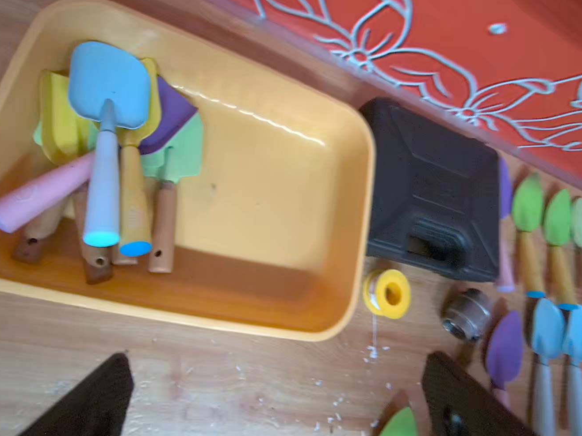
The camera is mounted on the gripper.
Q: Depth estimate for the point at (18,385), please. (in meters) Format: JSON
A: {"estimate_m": 0.258}
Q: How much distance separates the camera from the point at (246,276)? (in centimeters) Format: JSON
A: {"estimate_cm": 34.6}
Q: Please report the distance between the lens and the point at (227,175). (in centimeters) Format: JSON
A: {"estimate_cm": 34.9}
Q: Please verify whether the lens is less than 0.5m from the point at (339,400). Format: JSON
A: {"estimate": true}
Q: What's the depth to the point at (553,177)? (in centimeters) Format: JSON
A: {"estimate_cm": 61.7}
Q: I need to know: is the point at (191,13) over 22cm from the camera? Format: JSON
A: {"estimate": true}
